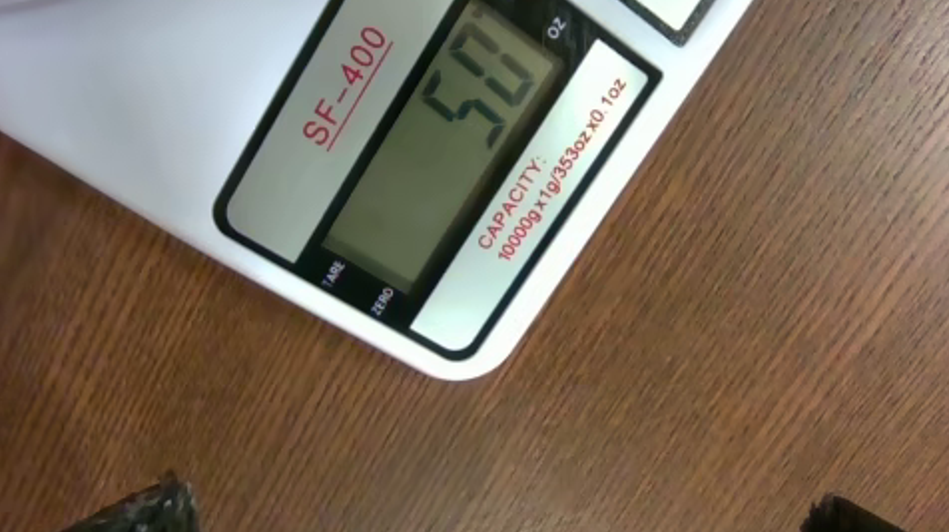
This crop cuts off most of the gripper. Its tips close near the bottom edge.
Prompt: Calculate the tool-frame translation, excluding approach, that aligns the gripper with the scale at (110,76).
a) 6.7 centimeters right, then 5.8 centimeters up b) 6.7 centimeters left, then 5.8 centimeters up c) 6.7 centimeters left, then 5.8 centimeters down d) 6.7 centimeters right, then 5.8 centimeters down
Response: b

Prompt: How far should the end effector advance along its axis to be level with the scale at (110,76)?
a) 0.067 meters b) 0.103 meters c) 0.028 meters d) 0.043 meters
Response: d

